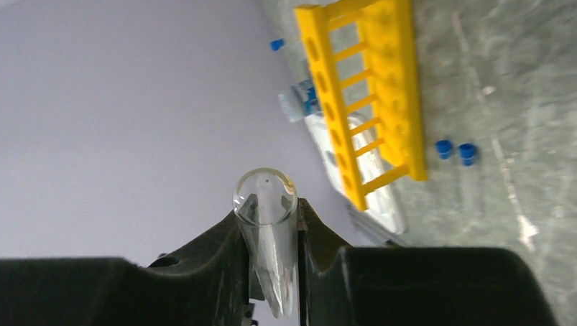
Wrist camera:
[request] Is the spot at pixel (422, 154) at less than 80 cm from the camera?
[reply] yep
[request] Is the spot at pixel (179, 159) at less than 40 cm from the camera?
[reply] nope
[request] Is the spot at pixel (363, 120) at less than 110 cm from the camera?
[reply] yep
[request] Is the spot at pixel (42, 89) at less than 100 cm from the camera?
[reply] yep
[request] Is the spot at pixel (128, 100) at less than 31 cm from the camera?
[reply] nope
